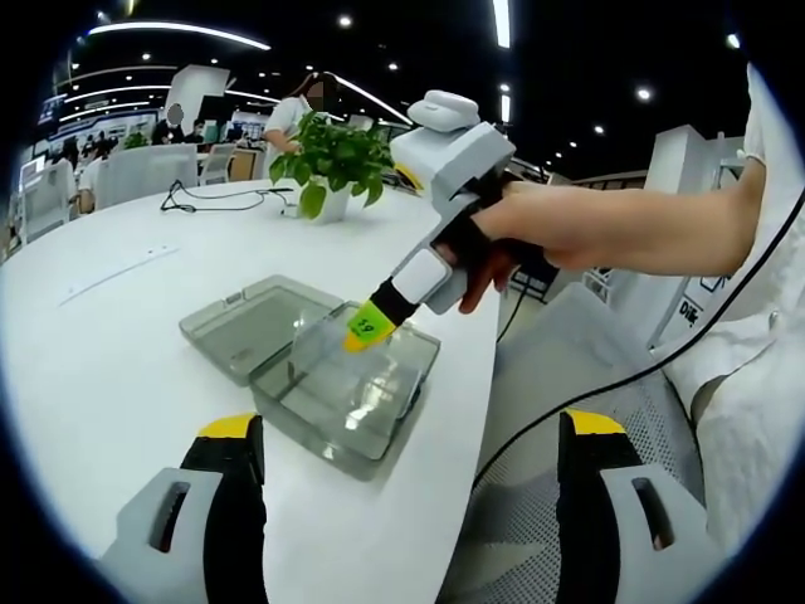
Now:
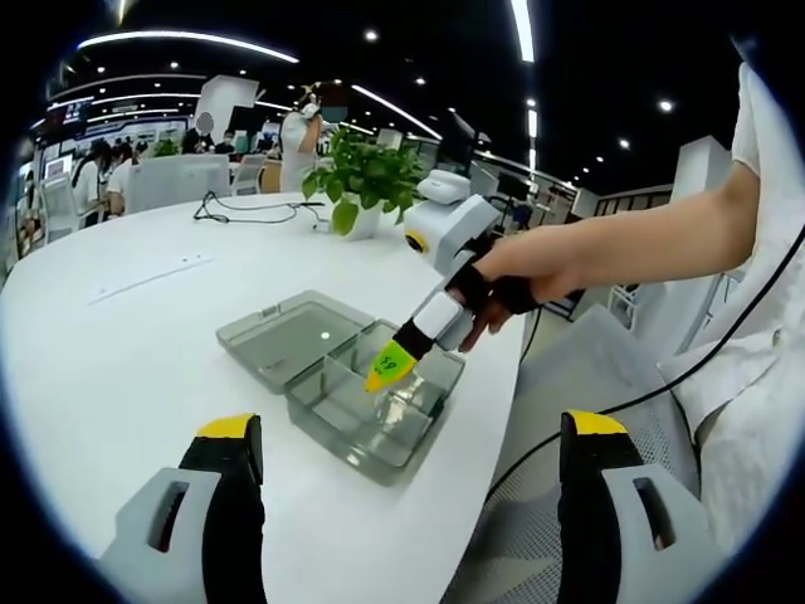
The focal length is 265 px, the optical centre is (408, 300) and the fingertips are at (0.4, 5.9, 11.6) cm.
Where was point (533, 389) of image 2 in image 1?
[512, 370]
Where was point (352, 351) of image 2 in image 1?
[321, 336]
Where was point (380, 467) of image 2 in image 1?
[357, 461]
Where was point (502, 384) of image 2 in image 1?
[480, 365]
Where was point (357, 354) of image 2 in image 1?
[326, 339]
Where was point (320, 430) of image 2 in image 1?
[290, 424]
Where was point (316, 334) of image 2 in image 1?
[285, 321]
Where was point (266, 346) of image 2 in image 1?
[230, 335]
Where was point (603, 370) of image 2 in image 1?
[584, 350]
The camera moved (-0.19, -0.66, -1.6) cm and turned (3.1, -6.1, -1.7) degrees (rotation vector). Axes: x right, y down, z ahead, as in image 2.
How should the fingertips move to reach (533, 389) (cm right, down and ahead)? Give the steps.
Match in image 1: (512, 370)
Lens distortion: too large to triangulate
Depth by eye: about 30.8 cm
Right of the camera: about 16.5 cm
Down from the camera: about 11.7 cm
From the fingertips = (right, down, depth) - fingertips = (16.5, 11.7, 30.8) - (0.4, 5.9, 11.6) = (16.1, 5.8, 19.2) cm
Would closing now pinch that exact spot? no
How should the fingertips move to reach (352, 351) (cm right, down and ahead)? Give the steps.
Match in image 1: (321, 336)
Lens distortion: small
Corrected for the turn = (321, 336) rotated by (-3.1, 6.1, 1.7) degrees = (350, 347)
Parallax in y = 347 - 351 = -4 px, too small to triangulate
Depth by eye: about 27.9 cm
Right of the camera: about -6.1 cm
Down from the camera: about 5.5 cm
From the fingertips = (right, down, depth) - fingertips = (-6.1, 5.5, 27.9) - (0.4, 5.9, 11.6) = (-6.5, -0.4, 16.3) cm
Would closing now pinch that exact spot? no
